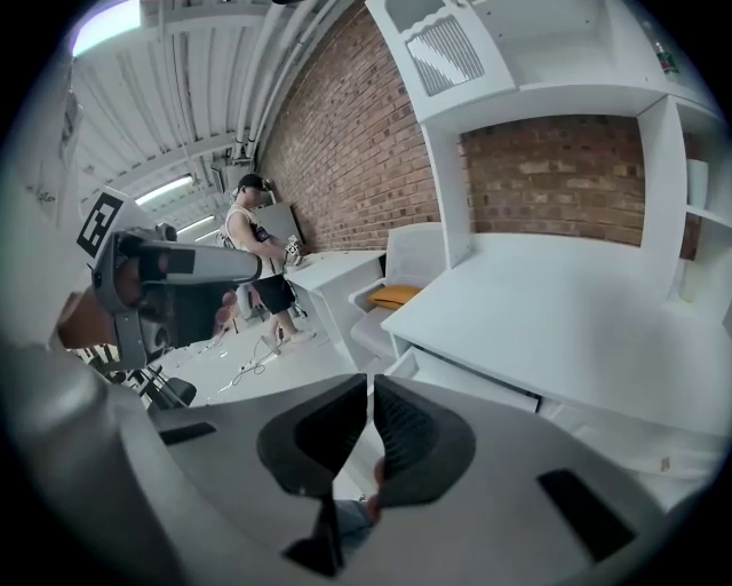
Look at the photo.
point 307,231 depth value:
2.08 metres
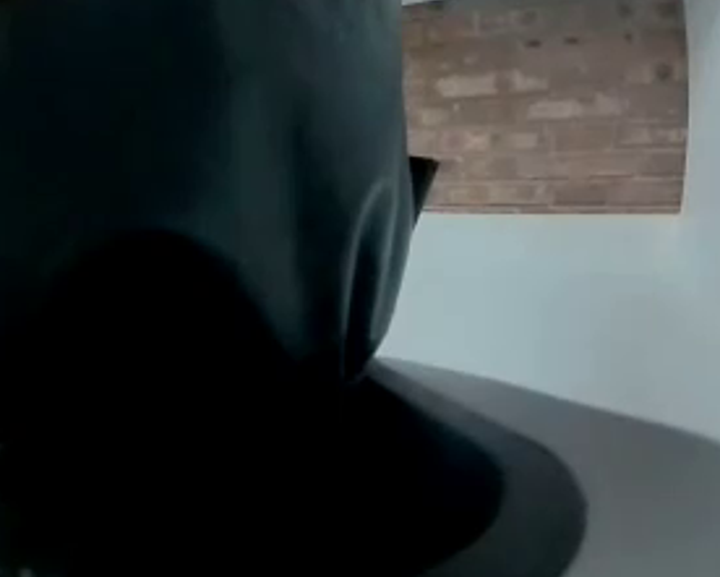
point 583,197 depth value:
0.79 metres
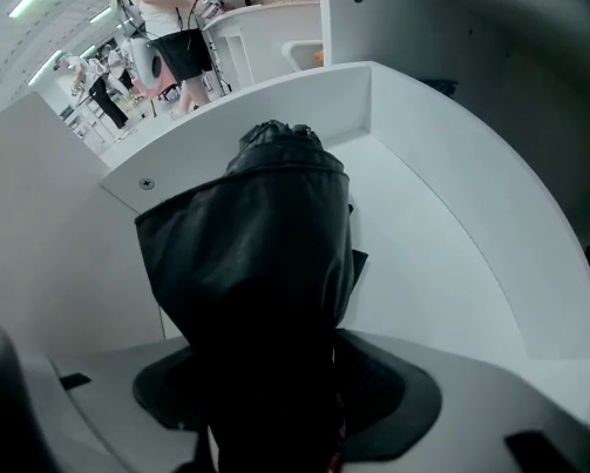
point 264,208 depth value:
0.08 metres
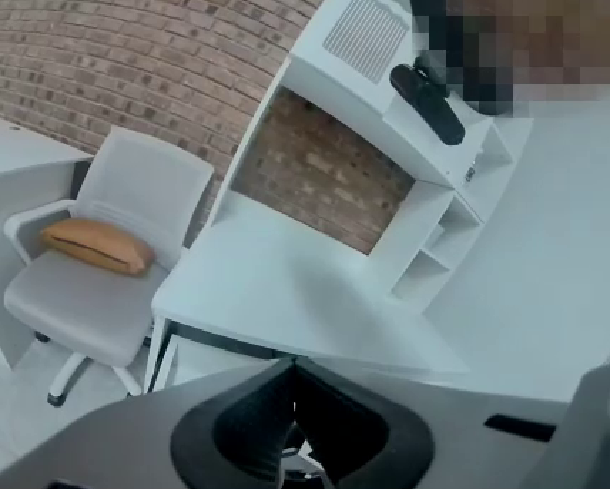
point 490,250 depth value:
0.79 metres
